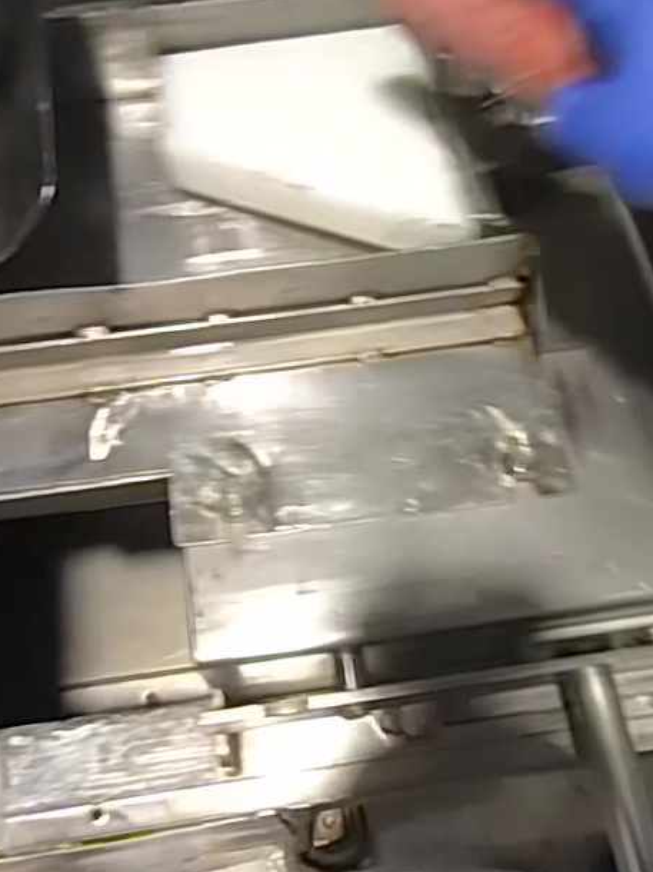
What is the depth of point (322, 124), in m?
0.52
